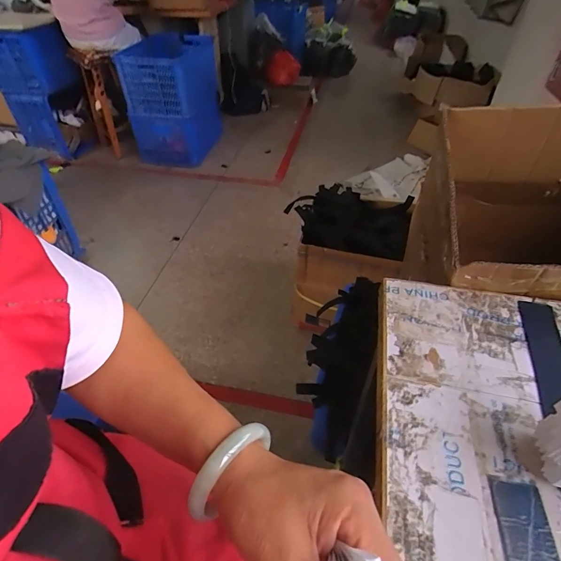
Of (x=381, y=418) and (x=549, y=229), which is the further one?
(x=549, y=229)

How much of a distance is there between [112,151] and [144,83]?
0.565 metres

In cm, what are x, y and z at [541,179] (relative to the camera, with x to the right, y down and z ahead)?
(51.2, -19.9, 70.9)

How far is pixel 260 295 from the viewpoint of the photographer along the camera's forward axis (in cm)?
146.3

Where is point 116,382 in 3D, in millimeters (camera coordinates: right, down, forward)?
(-130, 81, 285)

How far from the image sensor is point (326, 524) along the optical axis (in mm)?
188

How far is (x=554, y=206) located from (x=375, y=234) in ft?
1.439

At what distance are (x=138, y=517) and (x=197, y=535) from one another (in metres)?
0.056

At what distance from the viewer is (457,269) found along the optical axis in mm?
454

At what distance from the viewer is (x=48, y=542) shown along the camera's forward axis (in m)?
0.189

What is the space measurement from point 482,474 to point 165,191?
6.806 feet

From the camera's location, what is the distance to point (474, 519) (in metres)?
0.291

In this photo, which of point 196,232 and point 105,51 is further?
point 105,51

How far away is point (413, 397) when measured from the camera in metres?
0.368

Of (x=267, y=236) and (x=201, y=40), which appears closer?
(x=267, y=236)

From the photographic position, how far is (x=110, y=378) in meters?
0.288

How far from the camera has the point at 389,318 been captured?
0.443 meters

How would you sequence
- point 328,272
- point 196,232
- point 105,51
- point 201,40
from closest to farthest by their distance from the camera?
point 328,272
point 196,232
point 105,51
point 201,40

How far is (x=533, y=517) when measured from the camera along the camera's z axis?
289mm

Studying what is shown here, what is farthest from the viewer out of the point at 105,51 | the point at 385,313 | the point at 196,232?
the point at 105,51

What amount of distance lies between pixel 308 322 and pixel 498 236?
0.646 m

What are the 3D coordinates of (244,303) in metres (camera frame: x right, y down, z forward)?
(-0.146, 0.092, 1.449)

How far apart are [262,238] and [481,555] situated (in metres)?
1.624
